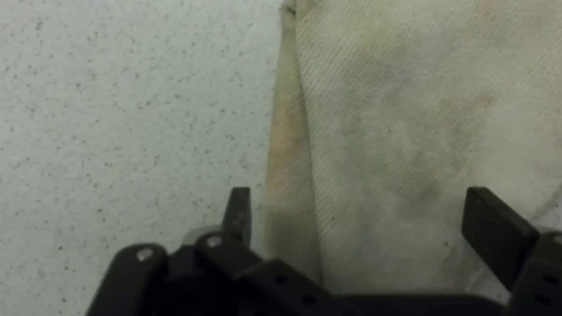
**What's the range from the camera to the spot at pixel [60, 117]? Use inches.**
7.9 inches

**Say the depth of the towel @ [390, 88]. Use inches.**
7.3 inches

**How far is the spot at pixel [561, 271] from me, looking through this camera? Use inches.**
3.7 inches

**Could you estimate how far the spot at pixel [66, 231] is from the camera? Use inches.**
8.3 inches

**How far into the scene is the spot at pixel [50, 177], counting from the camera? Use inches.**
8.1 inches

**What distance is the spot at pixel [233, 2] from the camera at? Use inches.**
7.3 inches

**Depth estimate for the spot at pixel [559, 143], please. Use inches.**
7.2 inches

